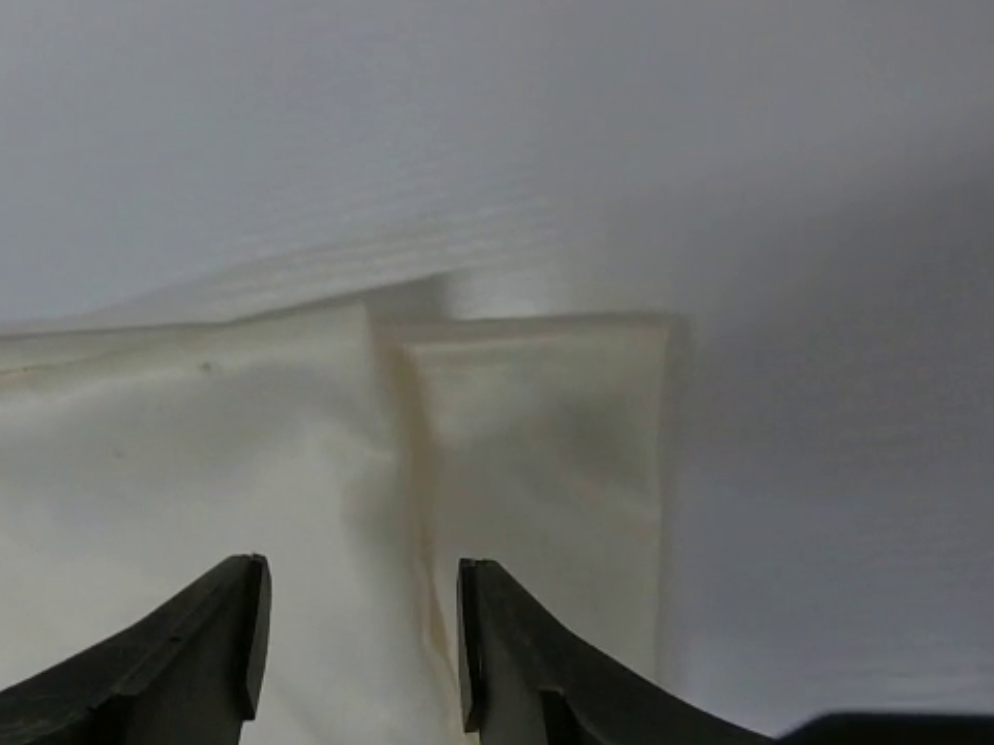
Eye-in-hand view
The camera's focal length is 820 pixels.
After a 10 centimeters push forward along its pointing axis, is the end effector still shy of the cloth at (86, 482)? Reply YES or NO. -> NO
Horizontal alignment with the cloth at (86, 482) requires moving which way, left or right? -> left
